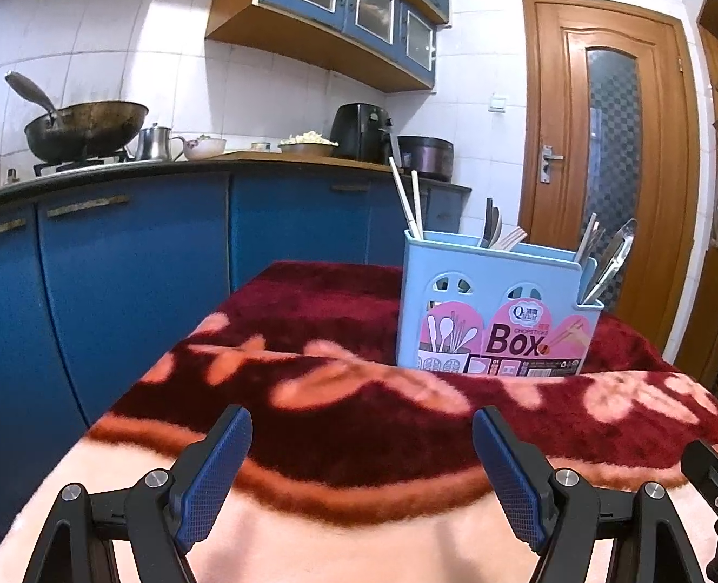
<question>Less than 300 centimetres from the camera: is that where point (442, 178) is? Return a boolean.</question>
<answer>True</answer>
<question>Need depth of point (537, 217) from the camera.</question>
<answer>135.5 centimetres from the camera.</answer>
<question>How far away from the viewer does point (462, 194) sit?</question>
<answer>Its depth is about 153.7 centimetres.</answer>
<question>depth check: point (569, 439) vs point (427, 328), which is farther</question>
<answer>Probably point (427, 328).</answer>
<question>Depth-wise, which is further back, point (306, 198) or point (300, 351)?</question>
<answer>Point (306, 198), it's more distant.</answer>
